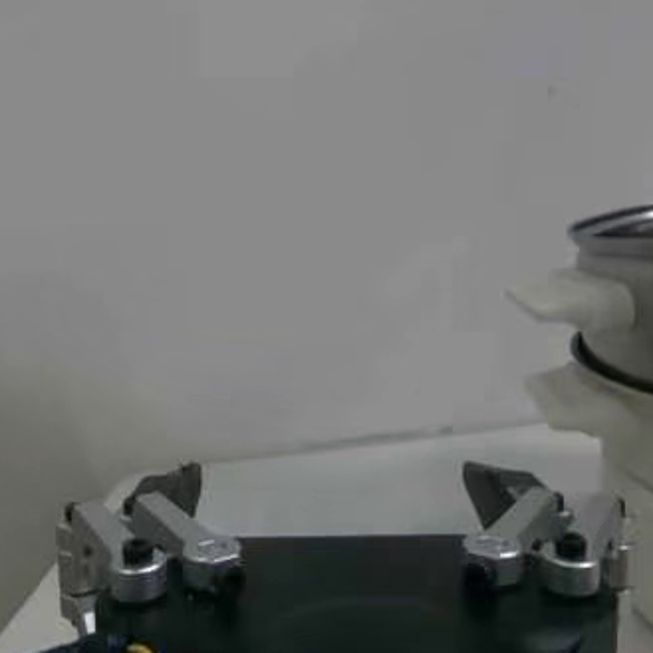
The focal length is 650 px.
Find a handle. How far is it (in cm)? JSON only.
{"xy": [578, 298], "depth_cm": 32.2}
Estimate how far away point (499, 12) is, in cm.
61.0
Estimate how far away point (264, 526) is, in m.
0.548
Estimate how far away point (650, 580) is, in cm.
33.8
